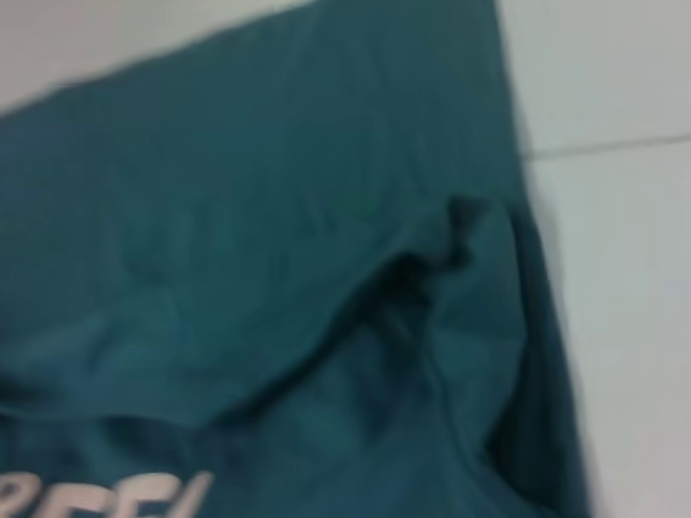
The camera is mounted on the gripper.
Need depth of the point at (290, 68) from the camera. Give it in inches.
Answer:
20.9 inches
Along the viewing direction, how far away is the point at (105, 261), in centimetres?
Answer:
48.9 centimetres
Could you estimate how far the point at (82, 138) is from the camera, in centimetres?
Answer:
58.3 centimetres
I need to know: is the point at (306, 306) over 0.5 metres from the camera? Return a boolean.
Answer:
False
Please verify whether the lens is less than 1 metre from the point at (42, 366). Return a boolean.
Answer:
True
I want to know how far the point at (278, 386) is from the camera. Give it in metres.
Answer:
0.378 metres
